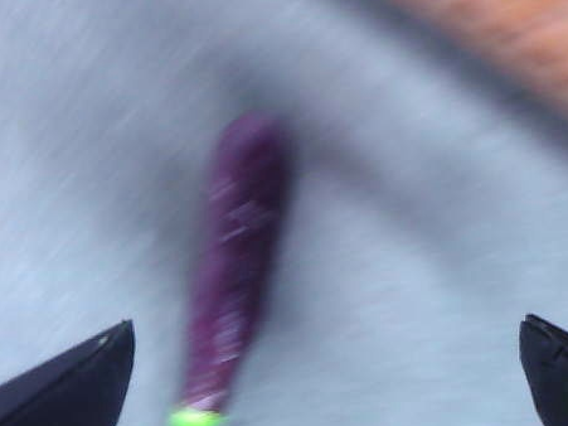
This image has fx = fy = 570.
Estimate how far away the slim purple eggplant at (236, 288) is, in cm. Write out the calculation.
Actual size: about 3.5 cm
Endpoints: (194, 282), (264, 293)
Size in the image = sqrt((264 - 194)^2 + (293 - 282)^2) = 71 px
Distance from the camera = focal length * actual size / size in the image = 570 * 3.5 / 71 = 28.1 cm
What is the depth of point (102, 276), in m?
0.324
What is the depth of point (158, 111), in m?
0.338
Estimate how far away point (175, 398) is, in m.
0.303
